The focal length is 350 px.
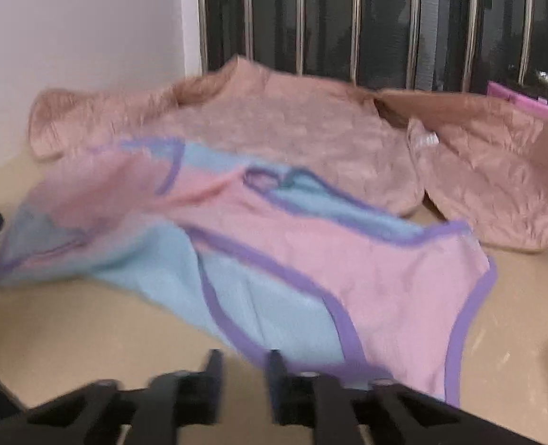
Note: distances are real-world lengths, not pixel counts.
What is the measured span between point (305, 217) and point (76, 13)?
2.414 ft

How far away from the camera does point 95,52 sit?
0.70 meters

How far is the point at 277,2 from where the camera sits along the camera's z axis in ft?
2.53

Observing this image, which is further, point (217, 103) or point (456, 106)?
point (217, 103)

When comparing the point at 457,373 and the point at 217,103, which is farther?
the point at 217,103

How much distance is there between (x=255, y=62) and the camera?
2.852ft

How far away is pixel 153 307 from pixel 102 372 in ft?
0.19

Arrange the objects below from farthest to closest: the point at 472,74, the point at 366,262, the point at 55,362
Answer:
the point at 472,74 → the point at 366,262 → the point at 55,362

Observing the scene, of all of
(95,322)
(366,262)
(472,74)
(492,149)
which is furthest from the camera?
(472,74)

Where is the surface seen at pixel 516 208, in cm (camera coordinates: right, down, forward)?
(29.2, -2.8, 35.2)

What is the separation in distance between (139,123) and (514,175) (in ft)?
2.00

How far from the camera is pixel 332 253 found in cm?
27.6

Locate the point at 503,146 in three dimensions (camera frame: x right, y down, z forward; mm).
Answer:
(361, -133, 464)

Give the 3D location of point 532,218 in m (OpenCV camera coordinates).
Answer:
(0.295, -0.017, 0.326)

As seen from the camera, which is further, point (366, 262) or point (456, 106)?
point (456, 106)

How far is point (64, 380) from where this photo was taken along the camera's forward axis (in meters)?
0.17

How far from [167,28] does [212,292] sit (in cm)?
96.3

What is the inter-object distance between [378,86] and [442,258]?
0.66 m

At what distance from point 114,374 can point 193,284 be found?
0.268 feet

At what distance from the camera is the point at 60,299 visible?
226 mm

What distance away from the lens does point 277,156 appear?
45.4 cm

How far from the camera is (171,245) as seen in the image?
0.829 ft

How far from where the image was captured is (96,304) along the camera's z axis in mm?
223
